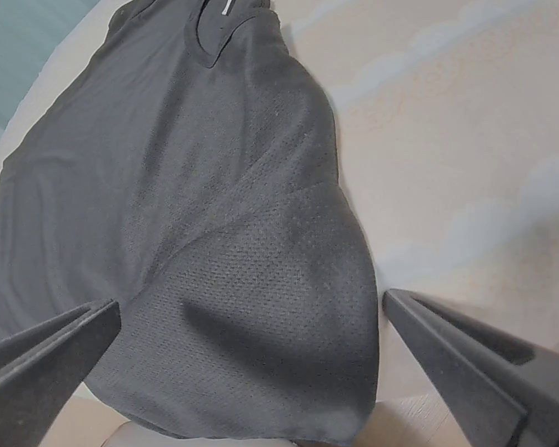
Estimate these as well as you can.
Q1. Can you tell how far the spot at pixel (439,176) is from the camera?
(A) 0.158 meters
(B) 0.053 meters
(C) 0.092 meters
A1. (C) 0.092 meters

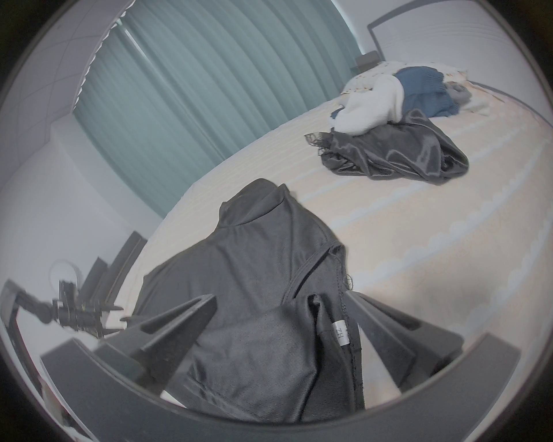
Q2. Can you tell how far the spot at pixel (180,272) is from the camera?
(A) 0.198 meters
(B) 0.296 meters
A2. (B) 0.296 meters

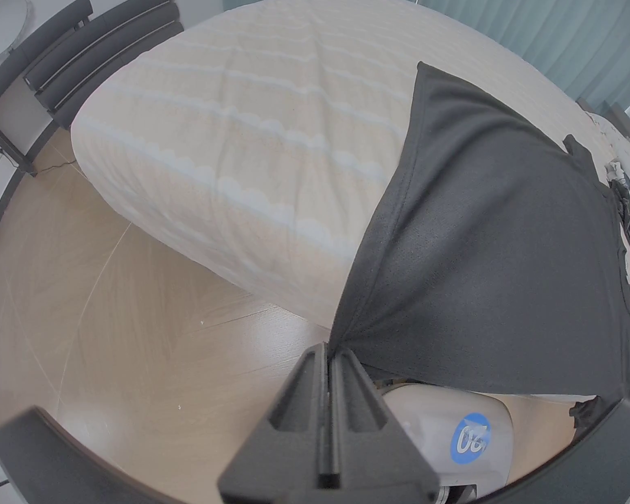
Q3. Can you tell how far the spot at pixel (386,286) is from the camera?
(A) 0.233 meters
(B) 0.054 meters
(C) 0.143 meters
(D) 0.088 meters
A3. (C) 0.143 meters

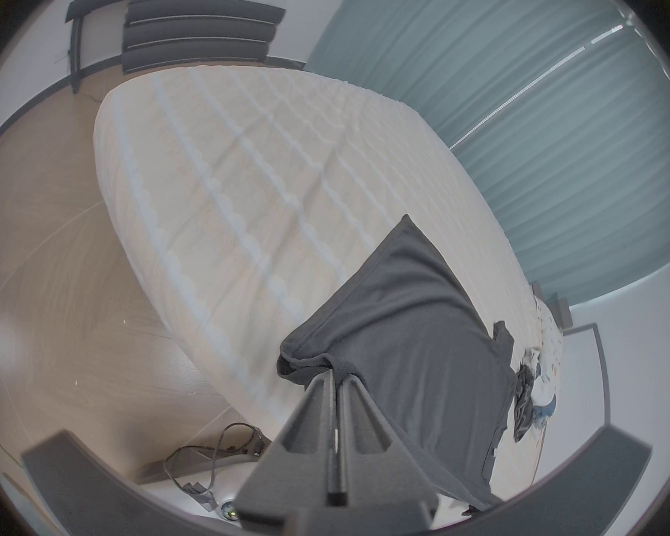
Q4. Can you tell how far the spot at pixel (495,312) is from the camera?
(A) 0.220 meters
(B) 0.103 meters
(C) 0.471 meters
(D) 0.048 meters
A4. (C) 0.471 meters

